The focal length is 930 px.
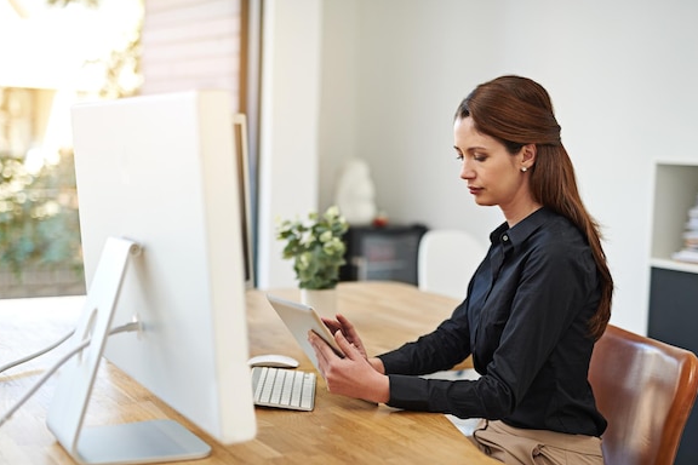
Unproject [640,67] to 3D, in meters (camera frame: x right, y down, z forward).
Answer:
(1.30, -0.74, 4.12)

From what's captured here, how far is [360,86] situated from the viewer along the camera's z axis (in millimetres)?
5716

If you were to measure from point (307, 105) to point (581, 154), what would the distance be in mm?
1464

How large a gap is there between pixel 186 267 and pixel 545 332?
763 millimetres

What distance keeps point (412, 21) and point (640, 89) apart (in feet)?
5.55

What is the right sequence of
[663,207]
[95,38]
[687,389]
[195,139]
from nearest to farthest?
[195,139] → [687,389] → [663,207] → [95,38]

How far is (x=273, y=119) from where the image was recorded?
4858mm

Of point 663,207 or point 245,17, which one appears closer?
point 663,207

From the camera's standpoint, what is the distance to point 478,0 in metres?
5.01

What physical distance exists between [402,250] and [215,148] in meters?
4.00

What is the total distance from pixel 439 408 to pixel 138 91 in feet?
11.4

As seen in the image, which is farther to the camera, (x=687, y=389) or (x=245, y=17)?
(x=245, y=17)

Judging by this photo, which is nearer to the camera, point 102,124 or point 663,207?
point 102,124

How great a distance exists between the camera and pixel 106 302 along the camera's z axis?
4.76 ft

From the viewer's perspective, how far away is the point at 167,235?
4.40ft

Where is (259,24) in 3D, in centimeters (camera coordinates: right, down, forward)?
(-47, -110, 494)

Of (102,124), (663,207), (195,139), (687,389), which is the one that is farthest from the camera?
(663,207)

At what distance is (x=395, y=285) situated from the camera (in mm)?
3451

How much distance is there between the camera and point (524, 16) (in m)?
4.72

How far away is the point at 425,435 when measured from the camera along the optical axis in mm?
1687

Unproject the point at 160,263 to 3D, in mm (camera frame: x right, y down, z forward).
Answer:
(-280, 46, 1386)

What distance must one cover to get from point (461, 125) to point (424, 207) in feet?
11.4

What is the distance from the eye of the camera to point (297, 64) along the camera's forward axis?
4.90m
